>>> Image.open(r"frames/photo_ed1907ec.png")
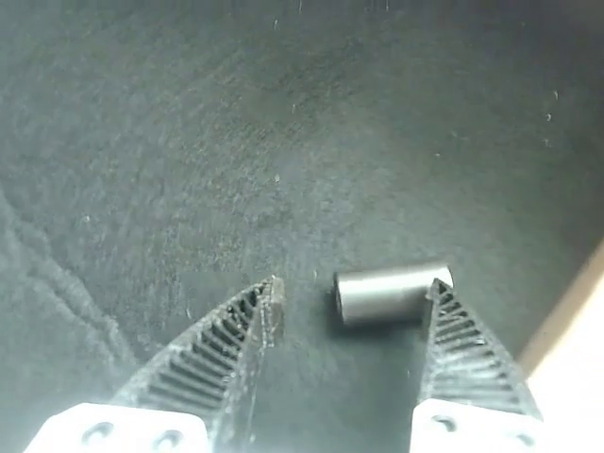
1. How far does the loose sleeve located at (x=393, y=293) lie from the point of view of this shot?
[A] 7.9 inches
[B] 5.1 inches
[B]
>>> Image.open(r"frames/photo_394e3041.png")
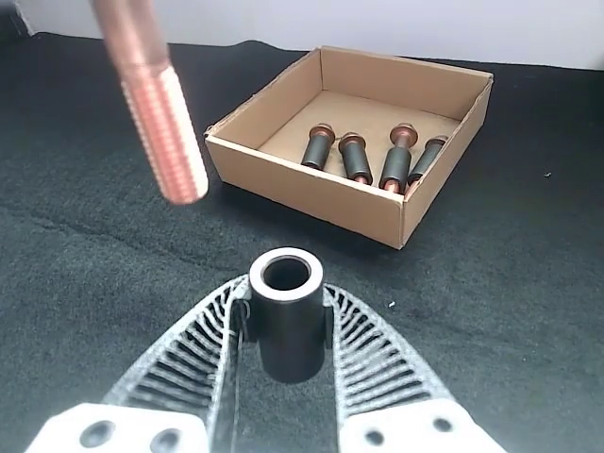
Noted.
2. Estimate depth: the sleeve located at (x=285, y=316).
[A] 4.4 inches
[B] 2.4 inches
[A]
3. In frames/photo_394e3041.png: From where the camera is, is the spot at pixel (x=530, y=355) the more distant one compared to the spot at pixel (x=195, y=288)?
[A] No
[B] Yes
[A]
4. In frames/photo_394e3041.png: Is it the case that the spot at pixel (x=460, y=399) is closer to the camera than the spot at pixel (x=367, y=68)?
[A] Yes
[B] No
[A]
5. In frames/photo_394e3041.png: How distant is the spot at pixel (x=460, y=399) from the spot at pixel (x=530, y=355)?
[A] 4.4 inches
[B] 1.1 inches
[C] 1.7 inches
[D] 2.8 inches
[C]
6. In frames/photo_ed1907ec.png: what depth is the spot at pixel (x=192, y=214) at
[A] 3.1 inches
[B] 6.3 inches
[B]
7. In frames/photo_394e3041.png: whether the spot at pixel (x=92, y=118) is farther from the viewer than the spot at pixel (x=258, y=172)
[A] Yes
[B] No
[A]
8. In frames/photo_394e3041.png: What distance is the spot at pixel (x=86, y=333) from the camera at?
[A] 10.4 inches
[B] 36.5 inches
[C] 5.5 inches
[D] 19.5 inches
[A]
